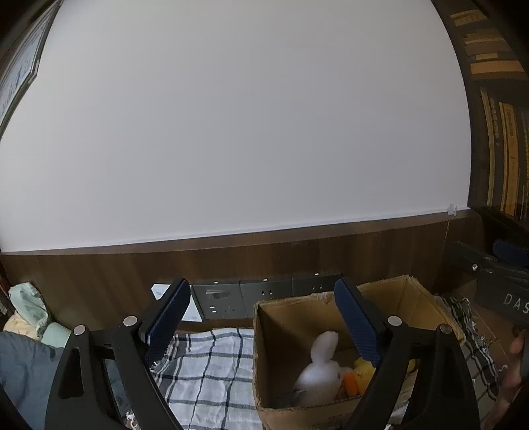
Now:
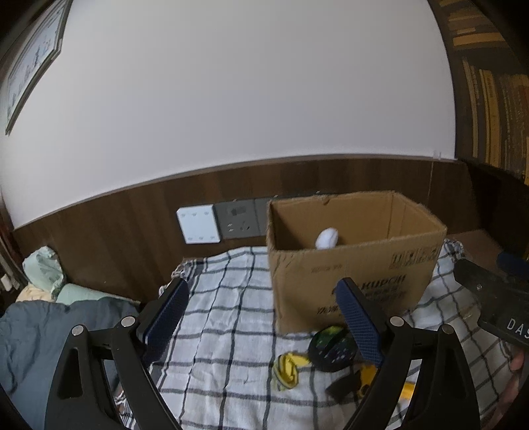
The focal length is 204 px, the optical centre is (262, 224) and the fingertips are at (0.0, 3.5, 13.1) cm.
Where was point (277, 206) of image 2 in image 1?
[266, 309]
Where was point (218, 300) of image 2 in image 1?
[204, 392]
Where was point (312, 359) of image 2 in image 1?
out of view
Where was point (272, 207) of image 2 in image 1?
[260, 311]
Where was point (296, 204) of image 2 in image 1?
[290, 305]
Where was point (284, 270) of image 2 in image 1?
[273, 419]
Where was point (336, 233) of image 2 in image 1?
[336, 337]
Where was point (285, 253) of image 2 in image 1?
[274, 411]
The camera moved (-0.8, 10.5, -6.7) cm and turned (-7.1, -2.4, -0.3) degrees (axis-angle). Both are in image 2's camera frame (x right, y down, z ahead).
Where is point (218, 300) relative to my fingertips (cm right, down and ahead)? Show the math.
Match in image 1: (204, 392)
Lens distortion: too large to triangulate
Depth by eye ~ 33.6 cm
Right of the camera ~ -7.7 cm
Down from the camera ~ 13.3 cm
From the fingertips = (right, down, depth) - fingertips = (-7.7, 13.3, 33.6) - (0.0, 3.5, 13.1) = (-7.7, 9.8, 20.5) cm
Between the fingers? no
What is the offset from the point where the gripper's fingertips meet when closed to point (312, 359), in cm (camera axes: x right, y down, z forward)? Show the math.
Match in image 1: out of view, so can't triangulate
Depth by eye ~ 19.8 cm
Right of the camera ~ 5.9 cm
Down from the camera ~ 15.9 cm
From the fingertips = (right, down, depth) - fingertips = (5.9, 15.9, 19.8) - (0.0, 3.5, 13.1) = (5.9, 12.4, 6.7) cm
Between the fingers? no
